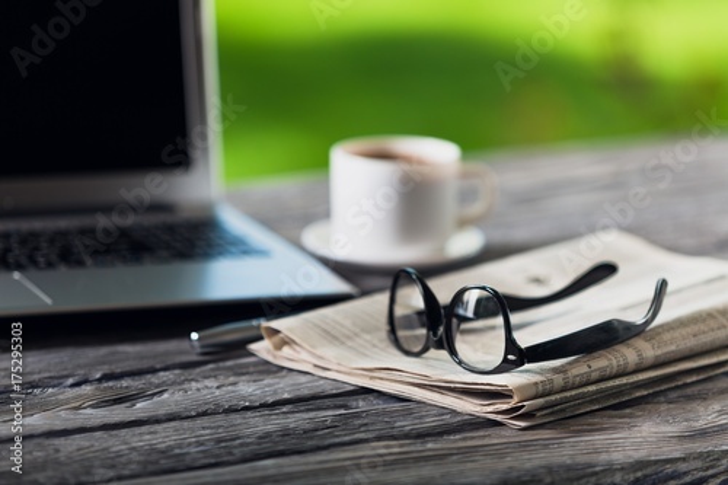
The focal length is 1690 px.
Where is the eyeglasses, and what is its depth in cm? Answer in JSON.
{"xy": [492, 324], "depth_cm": 100.0}
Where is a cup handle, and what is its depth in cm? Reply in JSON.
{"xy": [484, 192], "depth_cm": 121.1}
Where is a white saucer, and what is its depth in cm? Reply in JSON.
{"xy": [446, 257], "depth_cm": 115.5}
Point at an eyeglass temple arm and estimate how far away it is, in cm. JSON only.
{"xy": [535, 302], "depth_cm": 102.3}
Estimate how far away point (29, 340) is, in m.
1.009
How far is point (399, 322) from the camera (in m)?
0.994
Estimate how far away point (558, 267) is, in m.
1.111
